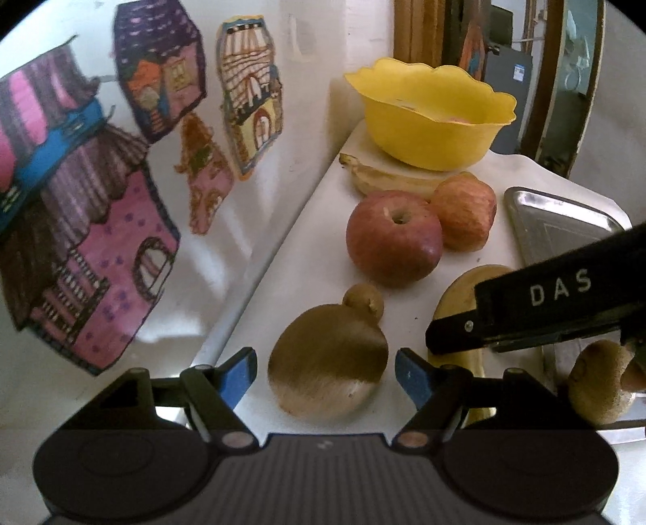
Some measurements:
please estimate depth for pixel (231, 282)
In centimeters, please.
17.7 centimeters
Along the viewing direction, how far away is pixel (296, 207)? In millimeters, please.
278 millimeters
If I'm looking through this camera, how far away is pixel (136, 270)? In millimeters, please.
104 millimeters
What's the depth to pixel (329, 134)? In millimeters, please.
342 millimeters
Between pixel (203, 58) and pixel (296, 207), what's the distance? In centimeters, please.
17.7 centimeters
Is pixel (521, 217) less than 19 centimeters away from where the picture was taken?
nope
